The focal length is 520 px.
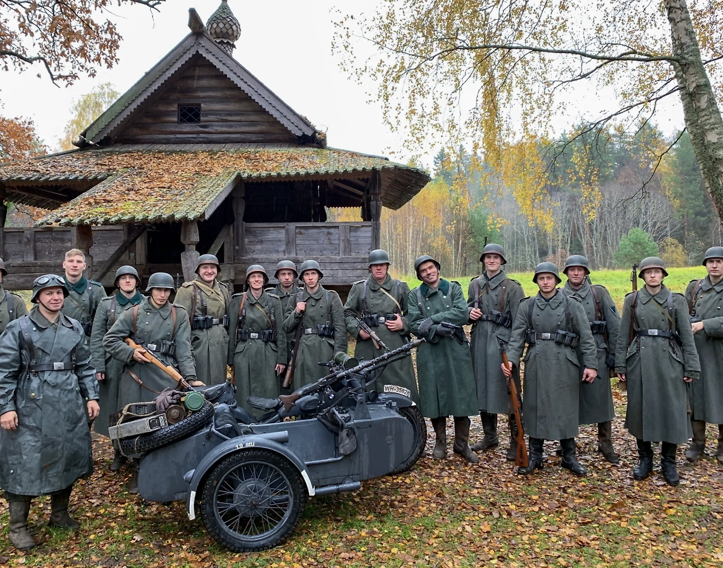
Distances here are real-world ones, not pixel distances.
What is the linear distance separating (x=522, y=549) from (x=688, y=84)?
7444mm

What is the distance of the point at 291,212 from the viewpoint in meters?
15.1

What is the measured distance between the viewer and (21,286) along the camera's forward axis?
11617mm

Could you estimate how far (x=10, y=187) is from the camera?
39.6 ft

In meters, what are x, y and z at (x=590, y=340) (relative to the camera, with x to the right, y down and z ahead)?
(2.39, 0.59, 5.38)

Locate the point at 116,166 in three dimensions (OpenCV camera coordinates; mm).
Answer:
(-5694, -2739, 12016)

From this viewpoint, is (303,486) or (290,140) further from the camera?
(290,140)

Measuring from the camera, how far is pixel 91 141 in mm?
13492

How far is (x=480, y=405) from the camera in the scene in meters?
6.08

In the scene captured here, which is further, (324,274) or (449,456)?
(324,274)

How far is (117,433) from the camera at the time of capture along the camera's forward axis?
397 cm

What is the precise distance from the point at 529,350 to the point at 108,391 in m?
4.62

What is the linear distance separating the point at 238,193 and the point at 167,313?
759cm

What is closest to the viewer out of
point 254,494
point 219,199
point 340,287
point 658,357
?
point 254,494

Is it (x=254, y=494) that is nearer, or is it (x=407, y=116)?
(x=254, y=494)

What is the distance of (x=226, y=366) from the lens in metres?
6.16

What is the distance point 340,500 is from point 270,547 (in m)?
1.06

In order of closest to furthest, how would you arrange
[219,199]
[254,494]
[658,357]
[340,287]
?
[254,494]
[658,357]
[219,199]
[340,287]

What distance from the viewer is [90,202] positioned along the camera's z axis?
9.66 metres

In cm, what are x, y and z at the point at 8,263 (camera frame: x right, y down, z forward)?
(-797, -46, 1168)

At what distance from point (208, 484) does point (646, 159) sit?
14421 millimetres

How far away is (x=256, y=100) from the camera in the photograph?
13656 mm

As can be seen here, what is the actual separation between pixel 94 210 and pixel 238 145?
5.40 metres
